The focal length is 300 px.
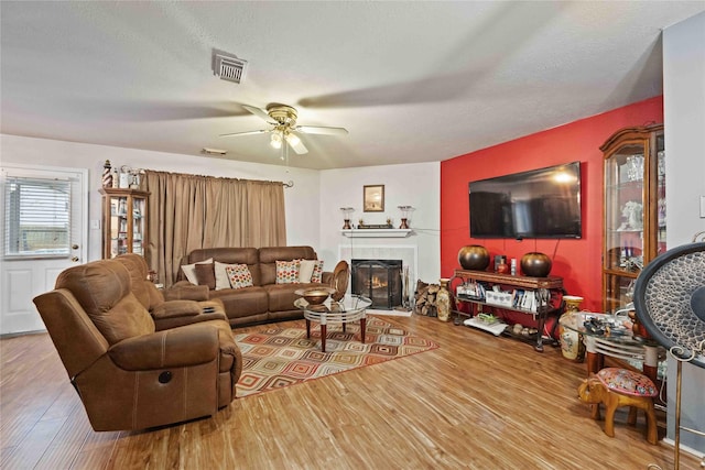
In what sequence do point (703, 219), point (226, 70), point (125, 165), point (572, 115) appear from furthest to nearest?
point (125, 165) → point (572, 115) → point (226, 70) → point (703, 219)

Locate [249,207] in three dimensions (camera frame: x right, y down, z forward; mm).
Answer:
(-1701, -455, 5035)

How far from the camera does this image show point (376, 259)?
5293 mm

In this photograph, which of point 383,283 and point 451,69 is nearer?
point 451,69

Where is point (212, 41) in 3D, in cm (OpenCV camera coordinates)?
(-87, -119, 188)

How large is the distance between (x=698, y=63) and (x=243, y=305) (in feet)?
14.6

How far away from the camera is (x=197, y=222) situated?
4.62m

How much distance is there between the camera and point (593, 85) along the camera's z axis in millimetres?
2436

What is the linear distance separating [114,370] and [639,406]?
3.08 meters

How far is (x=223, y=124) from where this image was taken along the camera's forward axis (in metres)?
3.31

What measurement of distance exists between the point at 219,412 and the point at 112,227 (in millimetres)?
3211

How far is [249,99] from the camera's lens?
267 centimetres

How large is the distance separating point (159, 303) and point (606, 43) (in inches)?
158

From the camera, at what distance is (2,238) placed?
3.64 metres

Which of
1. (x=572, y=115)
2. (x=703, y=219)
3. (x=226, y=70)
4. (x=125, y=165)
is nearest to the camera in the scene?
(x=703, y=219)

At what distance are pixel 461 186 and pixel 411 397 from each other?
128 inches

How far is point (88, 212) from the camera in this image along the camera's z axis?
408 cm

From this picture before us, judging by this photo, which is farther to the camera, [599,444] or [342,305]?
[342,305]

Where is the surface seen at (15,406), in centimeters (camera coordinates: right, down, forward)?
(-237, 121, 214)

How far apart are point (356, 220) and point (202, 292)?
2823mm

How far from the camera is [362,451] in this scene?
1720 millimetres

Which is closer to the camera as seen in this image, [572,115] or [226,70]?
[226,70]

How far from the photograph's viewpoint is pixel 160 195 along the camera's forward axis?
14.3ft
